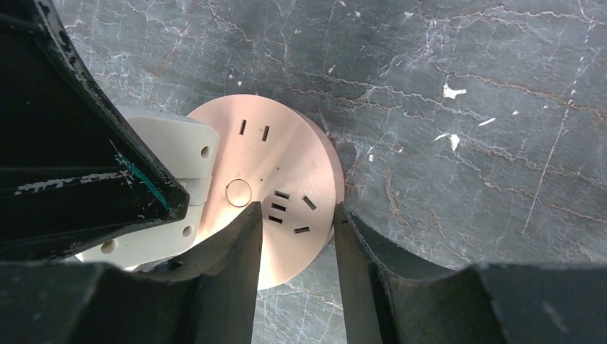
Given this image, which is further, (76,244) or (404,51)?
(404,51)

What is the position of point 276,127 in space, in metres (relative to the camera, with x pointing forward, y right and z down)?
(0.149, -0.012, -0.022)

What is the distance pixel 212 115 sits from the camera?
0.516 feet

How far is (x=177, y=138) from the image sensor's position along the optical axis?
0.12 meters

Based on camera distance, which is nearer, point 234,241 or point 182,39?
point 234,241

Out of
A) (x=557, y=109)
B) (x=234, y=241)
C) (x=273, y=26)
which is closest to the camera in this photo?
(x=234, y=241)

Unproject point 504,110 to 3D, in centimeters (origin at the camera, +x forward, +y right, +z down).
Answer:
(15.0, 9.9, -3.1)

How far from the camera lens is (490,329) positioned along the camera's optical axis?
32 mm

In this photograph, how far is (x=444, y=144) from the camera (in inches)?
6.22

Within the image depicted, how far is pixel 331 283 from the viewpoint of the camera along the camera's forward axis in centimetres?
17.6

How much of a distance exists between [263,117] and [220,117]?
0.077 ft

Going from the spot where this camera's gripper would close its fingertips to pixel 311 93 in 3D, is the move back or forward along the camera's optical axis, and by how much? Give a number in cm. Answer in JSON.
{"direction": "forward", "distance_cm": 2.6}

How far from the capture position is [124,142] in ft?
0.32

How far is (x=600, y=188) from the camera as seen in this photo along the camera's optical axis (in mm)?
142

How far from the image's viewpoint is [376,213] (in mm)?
168

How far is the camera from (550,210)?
5.78 inches

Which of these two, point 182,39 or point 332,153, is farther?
point 182,39

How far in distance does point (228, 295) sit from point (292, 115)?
0.09 metres

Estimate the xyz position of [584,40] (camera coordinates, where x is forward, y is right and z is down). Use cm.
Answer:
(14.1, 13.0, -6.1)

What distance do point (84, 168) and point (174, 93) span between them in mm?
120

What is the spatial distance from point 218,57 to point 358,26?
8.5 centimetres

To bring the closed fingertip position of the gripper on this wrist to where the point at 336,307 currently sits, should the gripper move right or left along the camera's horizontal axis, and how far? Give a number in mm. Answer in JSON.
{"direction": "right", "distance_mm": 21}

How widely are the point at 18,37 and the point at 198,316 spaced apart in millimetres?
72

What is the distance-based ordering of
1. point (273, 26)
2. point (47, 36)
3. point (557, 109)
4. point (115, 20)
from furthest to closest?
point (115, 20) → point (273, 26) → point (557, 109) → point (47, 36)

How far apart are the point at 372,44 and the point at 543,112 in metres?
0.09

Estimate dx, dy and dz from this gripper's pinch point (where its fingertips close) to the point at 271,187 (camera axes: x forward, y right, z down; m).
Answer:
(0.002, -0.013, -0.010)

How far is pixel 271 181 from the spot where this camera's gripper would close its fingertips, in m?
0.02
